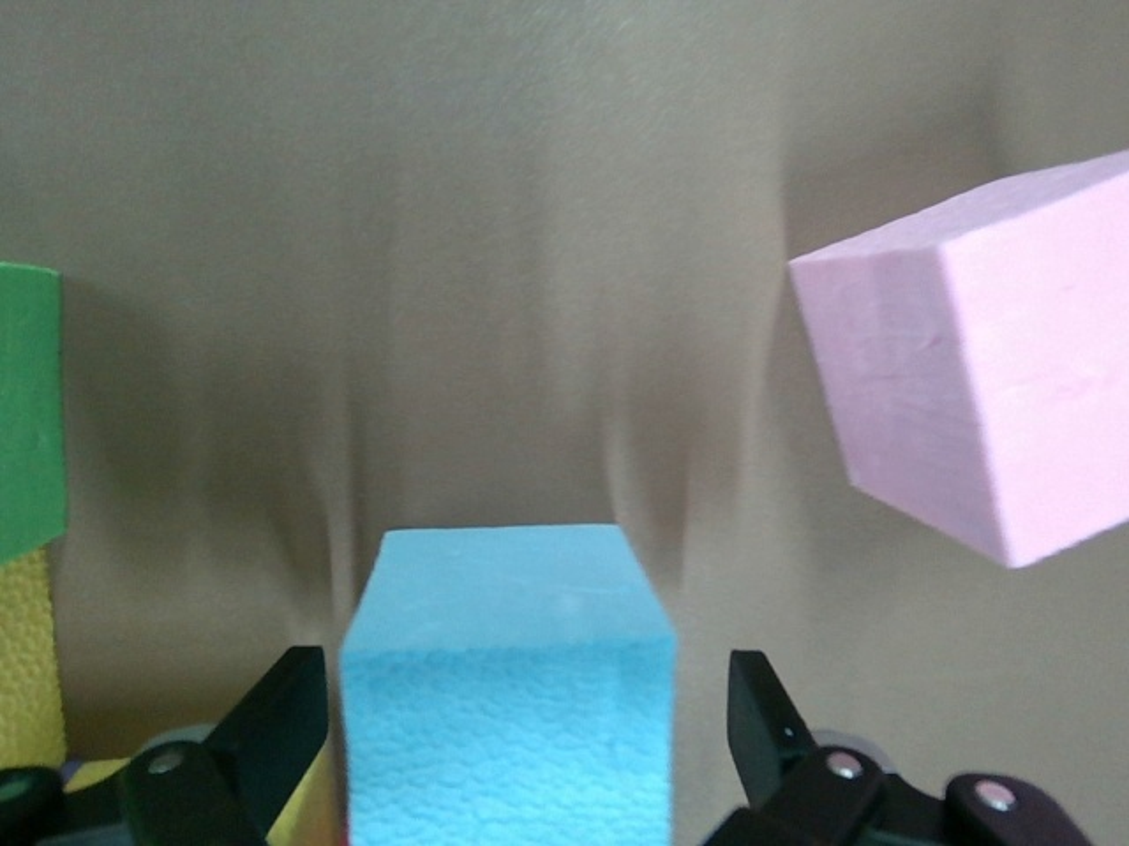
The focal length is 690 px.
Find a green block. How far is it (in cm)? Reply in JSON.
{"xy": [32, 474], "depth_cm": 14.7}
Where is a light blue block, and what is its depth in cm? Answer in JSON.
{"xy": [507, 653], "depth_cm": 11.1}
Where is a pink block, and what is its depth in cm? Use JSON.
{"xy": [965, 321], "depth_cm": 11.6}
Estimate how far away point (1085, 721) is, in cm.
20.7
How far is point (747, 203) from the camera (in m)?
0.166
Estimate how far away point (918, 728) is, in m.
0.200
